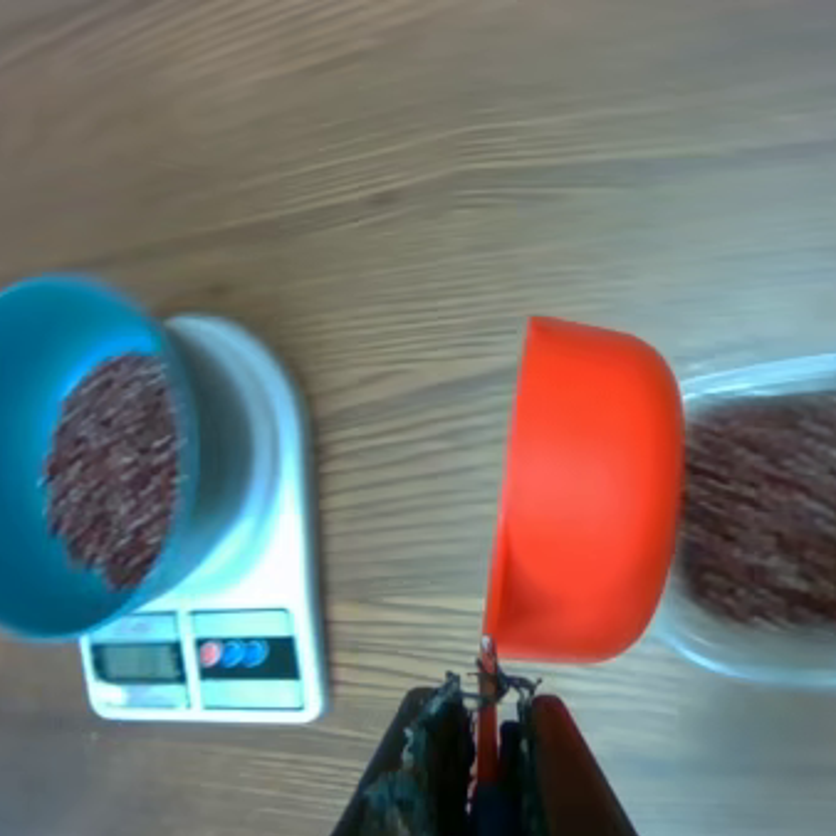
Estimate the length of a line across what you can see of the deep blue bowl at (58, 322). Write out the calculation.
True span ≈ 16.7 cm
Edges: (58, 278), (58, 636)
Span in pixels = 636 - 278 = 358 px
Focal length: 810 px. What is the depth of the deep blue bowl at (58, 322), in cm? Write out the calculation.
Depth = focal length × true span / span in pixels = 810 × 16.7 / 358 = 37.8 cm
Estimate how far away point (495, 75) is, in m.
0.410
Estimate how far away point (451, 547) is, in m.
0.409
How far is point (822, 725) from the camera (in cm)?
34.9
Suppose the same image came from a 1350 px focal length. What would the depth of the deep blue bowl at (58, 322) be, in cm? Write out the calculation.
Depth = focal length × true span / span in pixels = 1350 × 16.7 / 358 = 63.0 cm
